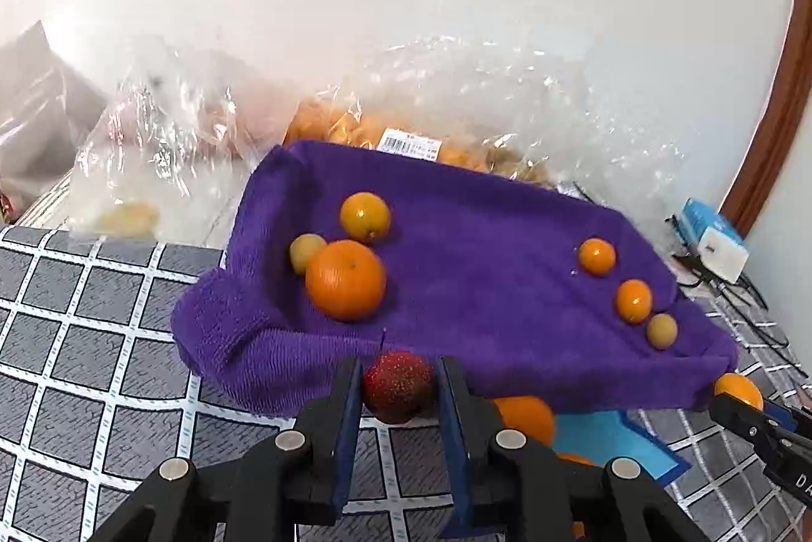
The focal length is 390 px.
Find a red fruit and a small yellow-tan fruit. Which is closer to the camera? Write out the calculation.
Red fruit: pixel (398, 383), depth: about 11.2 cm
Small yellow-tan fruit: pixel (305, 245), depth: about 20.6 cm
Compare the depths: 11.2 < 20.6
Answer: red fruit
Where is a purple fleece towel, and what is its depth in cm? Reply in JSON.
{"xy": [485, 282], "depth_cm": 25.4}
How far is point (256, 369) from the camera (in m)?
0.13
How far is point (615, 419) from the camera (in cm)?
19.0
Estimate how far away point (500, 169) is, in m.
0.38
